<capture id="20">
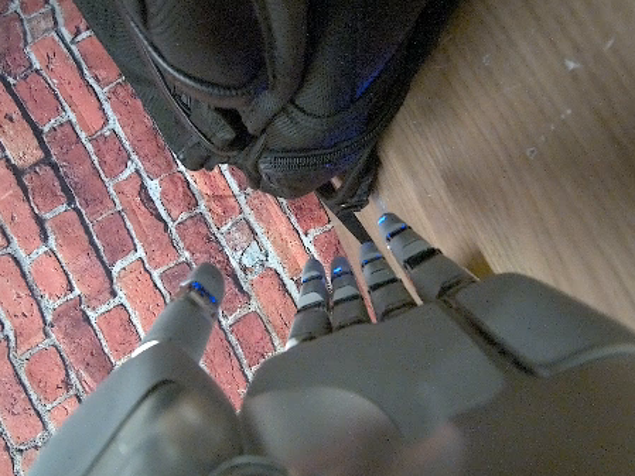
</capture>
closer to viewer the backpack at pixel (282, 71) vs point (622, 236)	backpack at pixel (282, 71)
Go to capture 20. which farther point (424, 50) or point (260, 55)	point (424, 50)
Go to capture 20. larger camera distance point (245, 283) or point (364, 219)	point (245, 283)
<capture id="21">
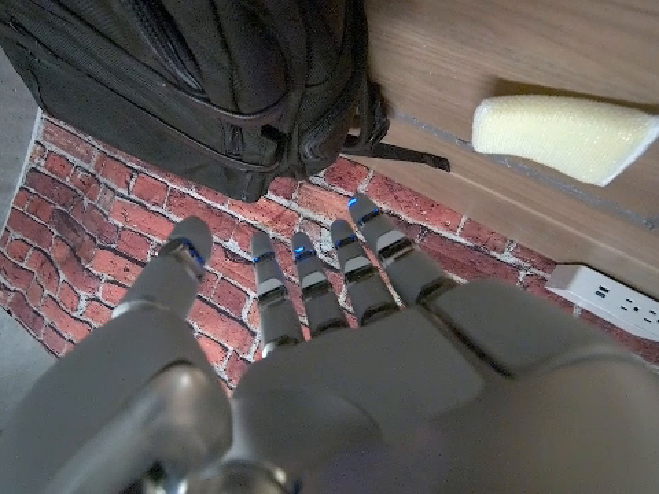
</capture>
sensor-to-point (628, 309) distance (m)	0.523
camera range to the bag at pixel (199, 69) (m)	0.132
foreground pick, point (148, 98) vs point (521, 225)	point (148, 98)
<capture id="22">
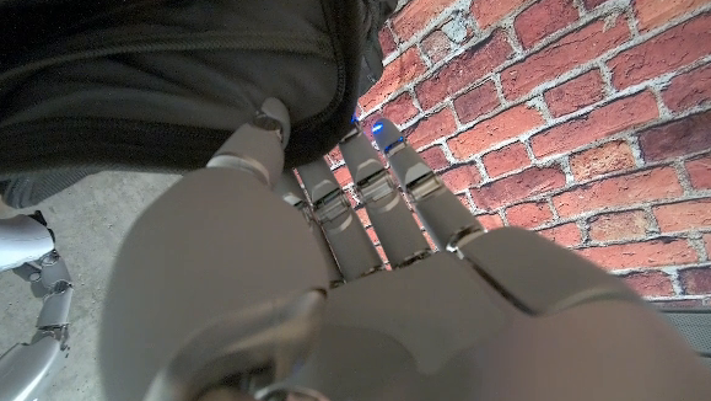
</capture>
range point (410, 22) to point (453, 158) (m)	0.290
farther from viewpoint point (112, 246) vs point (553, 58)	point (112, 246)
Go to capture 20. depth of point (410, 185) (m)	0.266
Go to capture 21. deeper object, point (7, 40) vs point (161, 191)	point (161, 191)
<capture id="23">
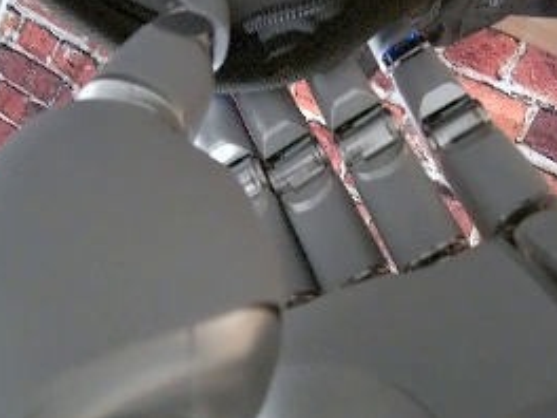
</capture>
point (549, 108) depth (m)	0.594
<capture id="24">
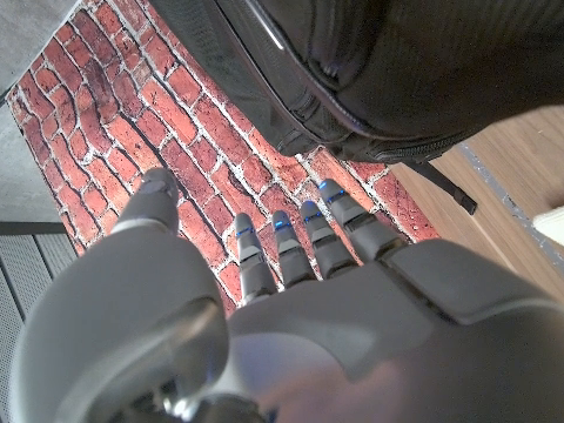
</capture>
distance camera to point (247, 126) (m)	0.651
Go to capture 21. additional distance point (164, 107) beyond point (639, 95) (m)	0.039
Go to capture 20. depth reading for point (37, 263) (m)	0.565
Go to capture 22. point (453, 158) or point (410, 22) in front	point (410, 22)
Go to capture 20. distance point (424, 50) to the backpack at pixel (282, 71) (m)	0.117
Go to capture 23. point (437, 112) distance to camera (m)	0.117
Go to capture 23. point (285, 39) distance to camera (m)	0.121
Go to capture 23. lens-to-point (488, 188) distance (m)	0.103
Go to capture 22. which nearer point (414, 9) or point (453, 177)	point (414, 9)
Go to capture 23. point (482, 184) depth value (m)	0.104
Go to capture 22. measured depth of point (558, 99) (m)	0.548
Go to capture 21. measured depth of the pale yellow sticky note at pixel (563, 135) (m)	0.247
